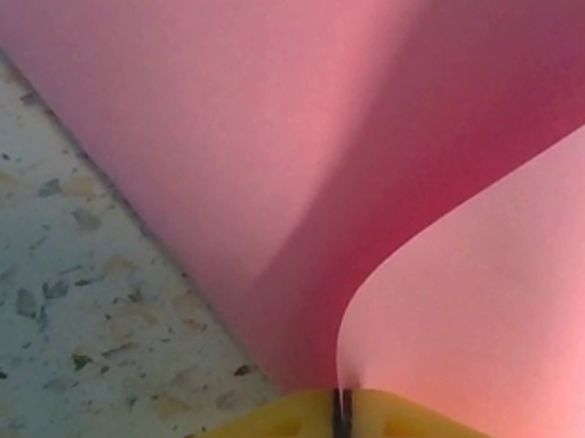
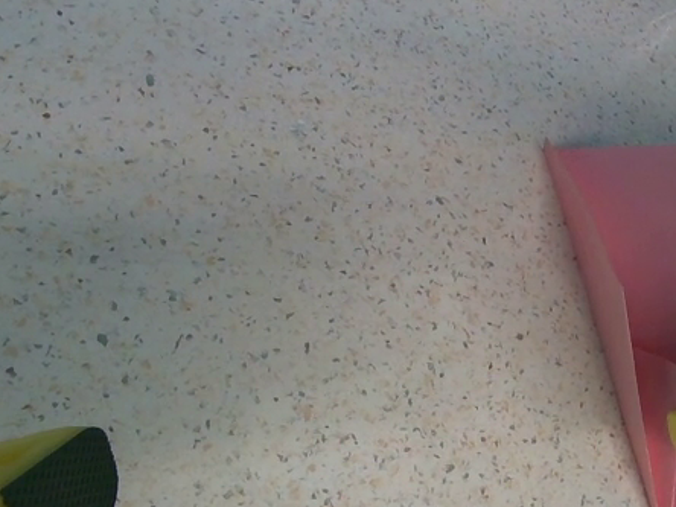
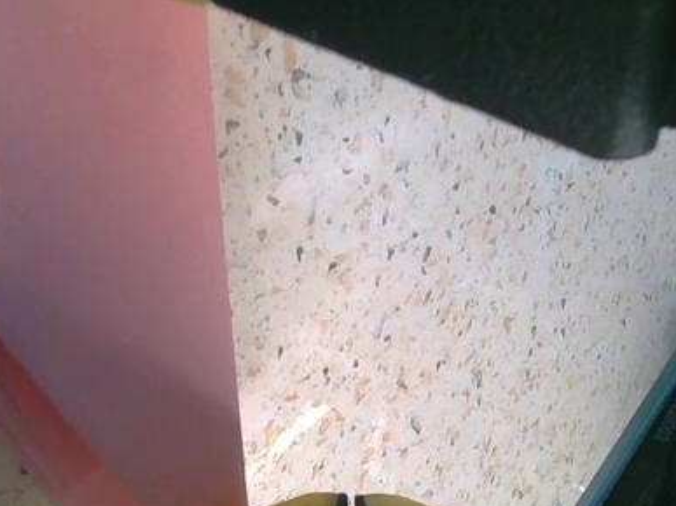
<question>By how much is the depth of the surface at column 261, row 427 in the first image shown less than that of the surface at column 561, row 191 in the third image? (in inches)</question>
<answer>4.1</answer>
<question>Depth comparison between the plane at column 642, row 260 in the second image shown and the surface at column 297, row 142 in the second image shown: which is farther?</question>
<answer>plane at column 642, row 260 in the second image shown</answer>
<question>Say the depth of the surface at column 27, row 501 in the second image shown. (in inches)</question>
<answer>3.1</answer>
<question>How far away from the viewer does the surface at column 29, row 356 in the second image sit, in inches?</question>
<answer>7.9</answer>
